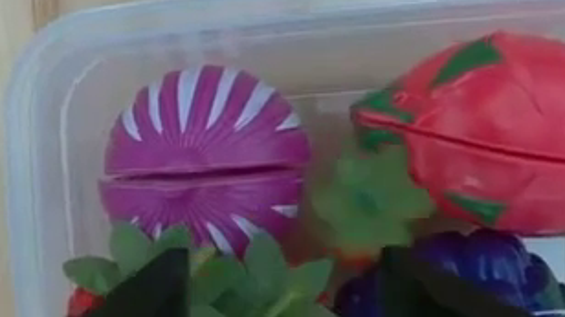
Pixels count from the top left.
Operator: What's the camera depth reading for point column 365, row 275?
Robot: 14.7 centimetres
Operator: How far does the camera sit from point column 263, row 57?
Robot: 17.9 centimetres
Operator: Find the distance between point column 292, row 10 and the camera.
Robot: 13.6 centimetres
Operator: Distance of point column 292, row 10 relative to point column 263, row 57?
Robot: 4.4 centimetres
